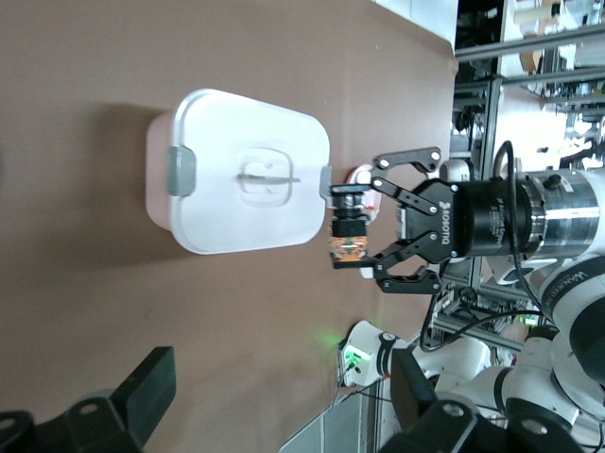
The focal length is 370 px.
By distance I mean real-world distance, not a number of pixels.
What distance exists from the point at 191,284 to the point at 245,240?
191 millimetres

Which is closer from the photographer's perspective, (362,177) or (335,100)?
(335,100)

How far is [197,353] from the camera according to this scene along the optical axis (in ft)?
2.432

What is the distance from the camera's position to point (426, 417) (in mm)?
103

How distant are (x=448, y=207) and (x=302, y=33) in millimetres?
684

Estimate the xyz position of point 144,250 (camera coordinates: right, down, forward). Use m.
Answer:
(-0.277, 0.034, 0.627)

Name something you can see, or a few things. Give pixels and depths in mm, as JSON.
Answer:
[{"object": "box", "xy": [237, 124], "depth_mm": 547}, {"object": "switch", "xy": [347, 247], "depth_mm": 311}]

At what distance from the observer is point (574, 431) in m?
0.594

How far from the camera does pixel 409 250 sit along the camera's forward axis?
0.317m

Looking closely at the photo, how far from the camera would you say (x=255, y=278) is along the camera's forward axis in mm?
830

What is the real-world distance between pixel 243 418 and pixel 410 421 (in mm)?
860

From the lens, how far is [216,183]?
1.752 feet

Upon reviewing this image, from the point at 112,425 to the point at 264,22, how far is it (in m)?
0.809

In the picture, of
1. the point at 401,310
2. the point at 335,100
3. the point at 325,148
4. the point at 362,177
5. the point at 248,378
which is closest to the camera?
the point at 325,148

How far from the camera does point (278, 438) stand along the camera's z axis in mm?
976

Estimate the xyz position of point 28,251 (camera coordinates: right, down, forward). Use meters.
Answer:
(-0.384, 0.029, 0.504)

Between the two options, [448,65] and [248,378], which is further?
[448,65]

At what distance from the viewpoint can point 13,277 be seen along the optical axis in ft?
1.628
